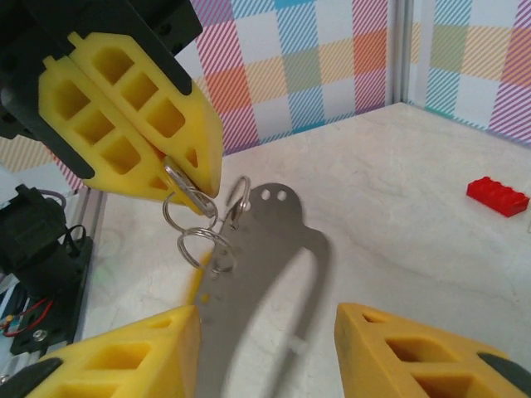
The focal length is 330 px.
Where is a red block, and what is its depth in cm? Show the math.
Pixel: (497, 196)
Edge pixels: (491, 208), (503, 184)
Apparent span = sqrt((503 - 491)^2 + (208 - 184)^2) = 27 px
True span ≈ 3.7 cm
Depth = focal length * true span / apparent span = 330 * 3.7 / 27 = 45.2 cm
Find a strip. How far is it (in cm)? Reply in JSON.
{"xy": [274, 240], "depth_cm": 45.9}
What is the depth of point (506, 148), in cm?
53.9
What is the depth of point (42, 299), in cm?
42.4
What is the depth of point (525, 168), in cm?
48.4
